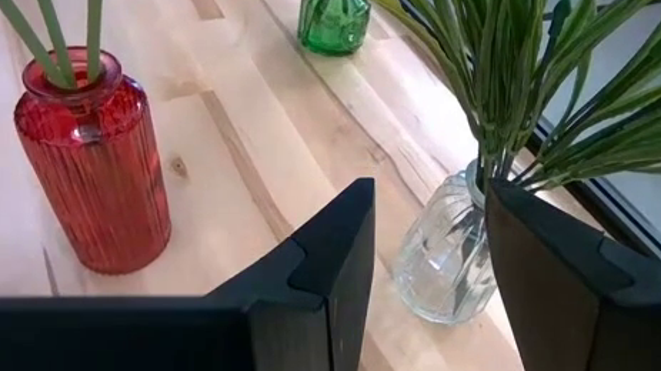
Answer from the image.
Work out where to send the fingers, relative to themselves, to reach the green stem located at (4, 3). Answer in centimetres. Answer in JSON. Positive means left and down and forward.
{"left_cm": 14.6, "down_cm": -3.9, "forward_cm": 6.6}

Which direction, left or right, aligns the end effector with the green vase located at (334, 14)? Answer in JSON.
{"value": "left"}

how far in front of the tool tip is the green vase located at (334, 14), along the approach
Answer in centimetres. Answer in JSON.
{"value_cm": 33.8}

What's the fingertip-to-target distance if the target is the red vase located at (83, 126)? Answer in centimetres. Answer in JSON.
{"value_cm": 17.4}

